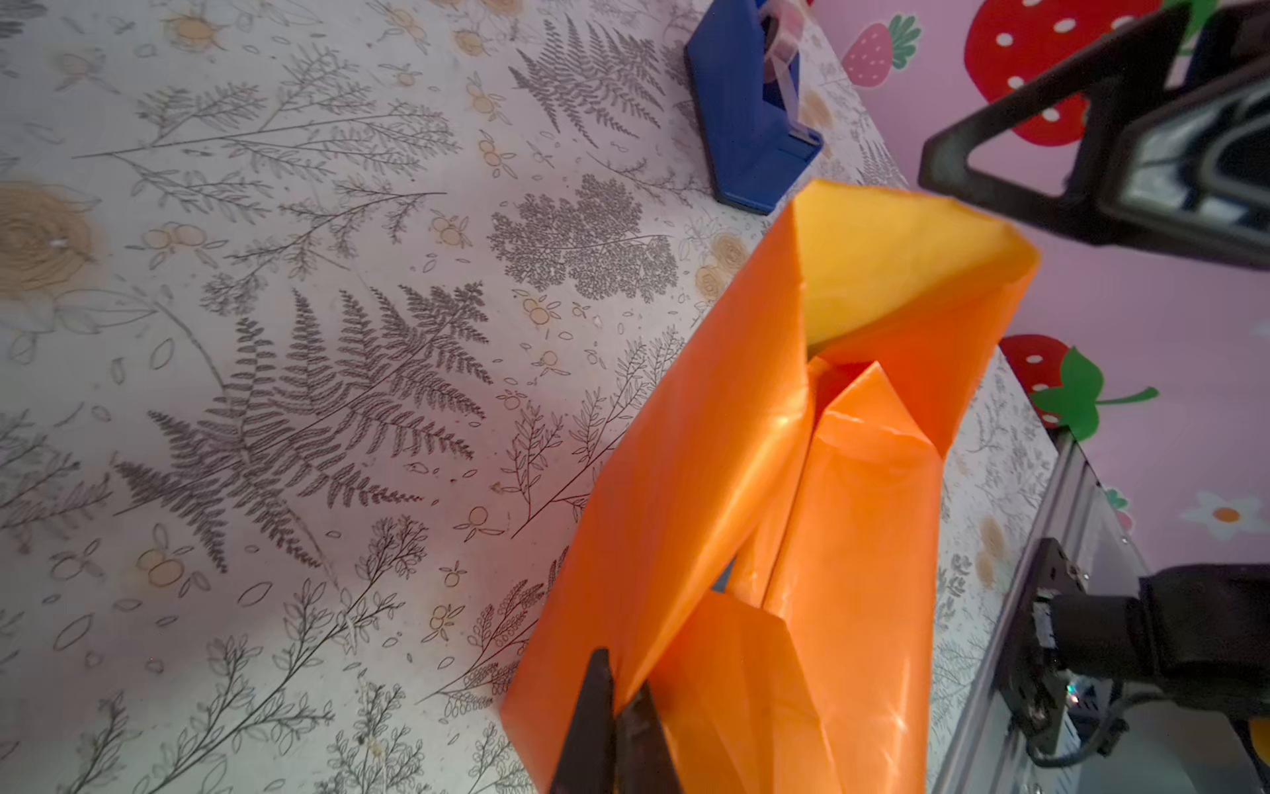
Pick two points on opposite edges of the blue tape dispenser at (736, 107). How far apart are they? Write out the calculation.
Real size ≈ 7.6 cm
Endpoints: (698, 114), (797, 97)
Apparent size = √((797 − 698)² + (114 − 97)²) = 100 px
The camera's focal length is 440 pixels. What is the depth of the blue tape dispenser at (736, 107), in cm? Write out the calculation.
Depth = focal length × real size ÷ apparent size = 440 × 7.6 ÷ 100 = 33.4 cm
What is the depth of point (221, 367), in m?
0.173
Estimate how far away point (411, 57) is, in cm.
25.3
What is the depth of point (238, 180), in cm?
19.3
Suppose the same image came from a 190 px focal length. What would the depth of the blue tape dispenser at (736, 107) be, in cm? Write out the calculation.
Depth = focal length × real size ÷ apparent size = 190 × 7.6 ÷ 100 = 14.4 cm
